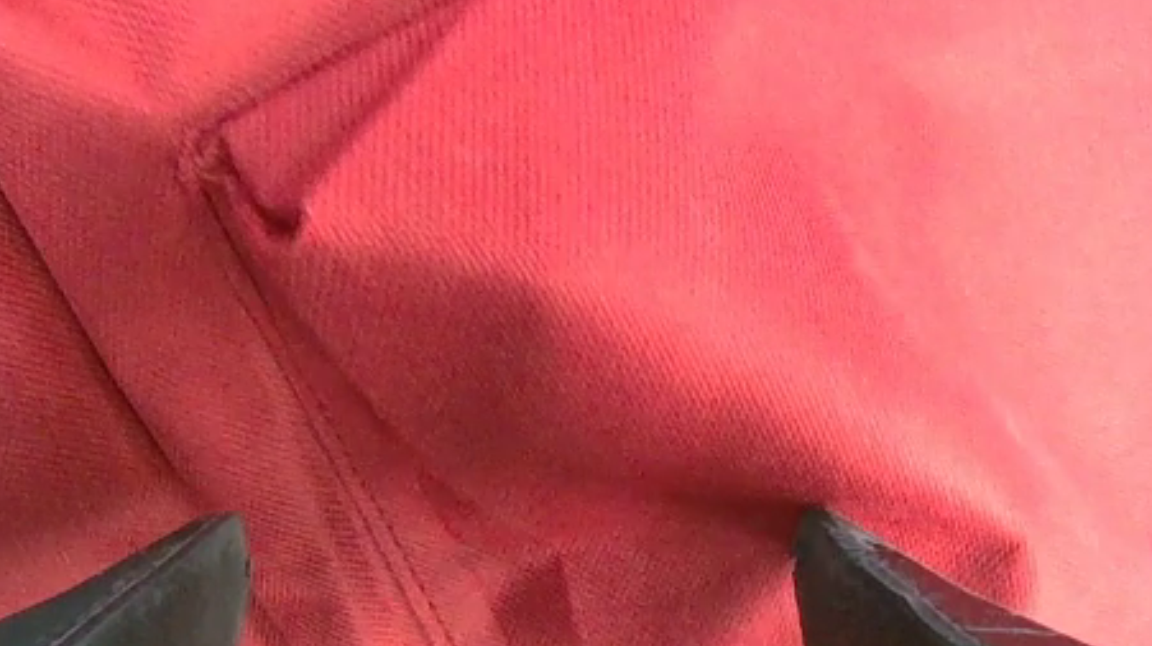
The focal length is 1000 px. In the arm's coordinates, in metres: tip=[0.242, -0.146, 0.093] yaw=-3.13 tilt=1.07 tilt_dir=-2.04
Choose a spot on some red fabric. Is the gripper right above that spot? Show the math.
Red fabric: pixel (522, 197)
Spot straight below the gripper: (477, 533)
Gap right in the image ~ -0.008 m (measured in the arm's xy plane; from this camera angle, the point appears right of the landing spot)
Gap up in the image ~ 0.048 m
Image right, in the arm's axes = (cos(yaw), sin(yaw)) = (cos(-3.13), sin(-3.13)) = (-1.000, -0.012)
Image up, in the arm's axes = (-sin(yaw), cos(yaw)) = (0.012, -1.000)
Move = gap right * image right + gap up * image up = -0.008 * (-1.000, -0.012) + 0.048 * (0.012, -1.000) = (0.009, -0.048) m
New position = tip + move = (0.242, -0.146) + (0.009, -0.048) = (0.251, -0.194) m
Distance to move = sqrt(0.009**2 + (-0.048)**2) = 0.049 m
Lined up (within 0.02 m)? 0.049 >= 0.02, so no
